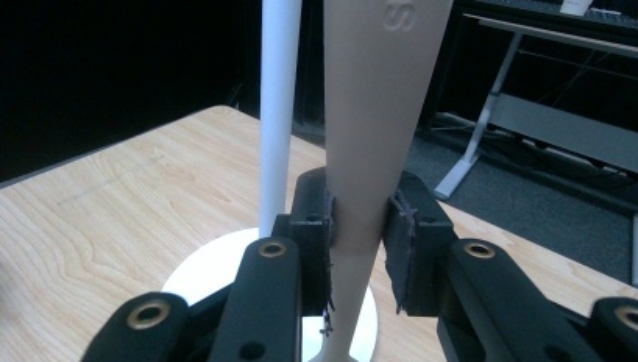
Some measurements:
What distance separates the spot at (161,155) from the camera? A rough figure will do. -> 53cm
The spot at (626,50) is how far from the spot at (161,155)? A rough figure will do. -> 101cm
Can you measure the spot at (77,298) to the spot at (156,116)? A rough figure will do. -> 138cm
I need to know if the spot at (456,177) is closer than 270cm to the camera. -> yes
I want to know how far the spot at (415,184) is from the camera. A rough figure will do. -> 9cm
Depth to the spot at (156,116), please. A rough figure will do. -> 154cm
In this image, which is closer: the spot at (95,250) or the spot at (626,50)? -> the spot at (95,250)
